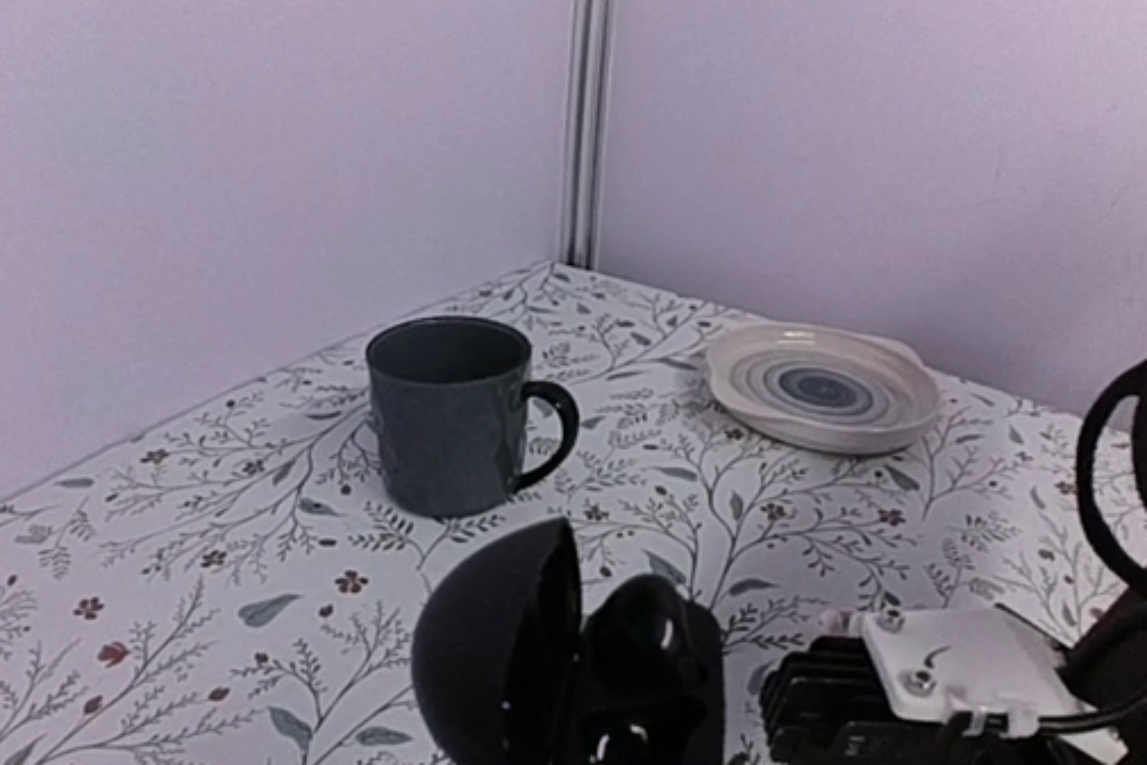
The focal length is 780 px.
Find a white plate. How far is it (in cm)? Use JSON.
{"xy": [832, 391], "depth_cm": 58.4}
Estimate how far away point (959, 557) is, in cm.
42.3
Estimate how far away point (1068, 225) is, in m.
0.601
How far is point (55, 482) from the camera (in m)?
0.402
